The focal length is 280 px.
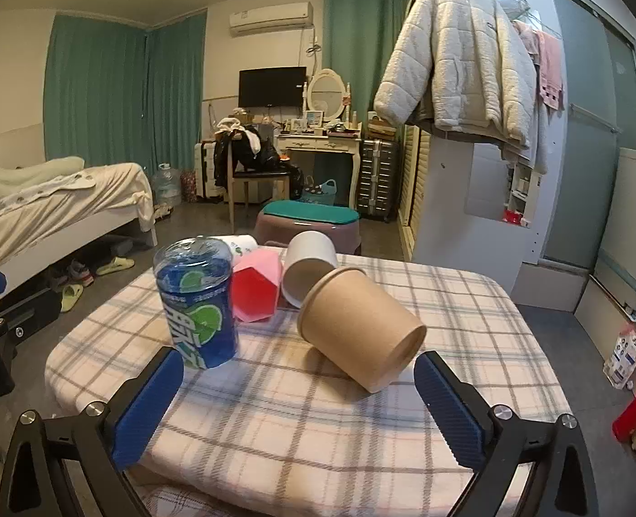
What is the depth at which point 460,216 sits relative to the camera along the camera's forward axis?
1.15 meters

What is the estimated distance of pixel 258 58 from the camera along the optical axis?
7.786ft

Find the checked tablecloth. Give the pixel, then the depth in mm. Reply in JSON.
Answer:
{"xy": [309, 419], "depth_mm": 195}

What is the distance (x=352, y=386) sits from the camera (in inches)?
9.03

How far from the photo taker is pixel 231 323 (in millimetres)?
238

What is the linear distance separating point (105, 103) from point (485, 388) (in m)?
3.78

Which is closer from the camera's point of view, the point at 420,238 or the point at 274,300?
the point at 274,300

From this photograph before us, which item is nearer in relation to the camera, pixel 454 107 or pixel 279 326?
pixel 279 326

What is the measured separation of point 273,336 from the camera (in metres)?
0.29

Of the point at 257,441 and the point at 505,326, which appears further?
the point at 505,326

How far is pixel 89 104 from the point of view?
1.95 m

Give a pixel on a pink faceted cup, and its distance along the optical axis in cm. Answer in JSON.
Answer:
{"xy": [257, 292], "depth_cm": 29.3}

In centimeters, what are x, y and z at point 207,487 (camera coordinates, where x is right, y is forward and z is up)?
(-7.6, 13.7, -16.2)

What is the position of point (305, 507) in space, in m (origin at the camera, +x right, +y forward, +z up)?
(-0.005, 0.127, -0.160)

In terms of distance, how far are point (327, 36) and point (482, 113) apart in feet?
7.18

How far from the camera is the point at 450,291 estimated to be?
15.27 inches

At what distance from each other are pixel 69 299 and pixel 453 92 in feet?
6.35

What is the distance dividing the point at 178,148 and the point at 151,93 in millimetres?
957

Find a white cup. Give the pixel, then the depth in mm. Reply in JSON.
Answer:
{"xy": [307, 267], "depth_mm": 314}

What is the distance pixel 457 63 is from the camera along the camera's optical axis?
746 mm
